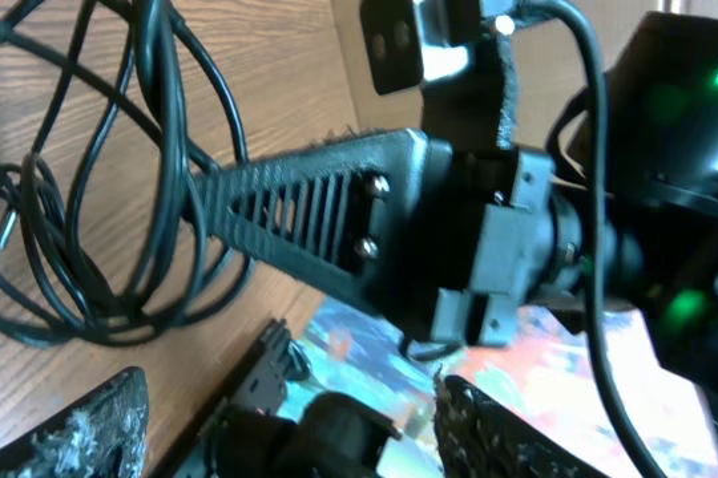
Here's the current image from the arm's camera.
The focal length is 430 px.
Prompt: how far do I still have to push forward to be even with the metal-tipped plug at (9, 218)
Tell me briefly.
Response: 0.171 m.

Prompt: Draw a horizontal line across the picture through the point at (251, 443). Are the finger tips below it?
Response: No.

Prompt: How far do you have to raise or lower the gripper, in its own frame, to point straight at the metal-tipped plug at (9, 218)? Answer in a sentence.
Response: You'd move 0.032 m down.

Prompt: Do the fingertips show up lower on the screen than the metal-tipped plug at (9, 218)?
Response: Yes.

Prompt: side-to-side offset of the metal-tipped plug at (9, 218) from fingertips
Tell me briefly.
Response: Something like 0.178 m left.

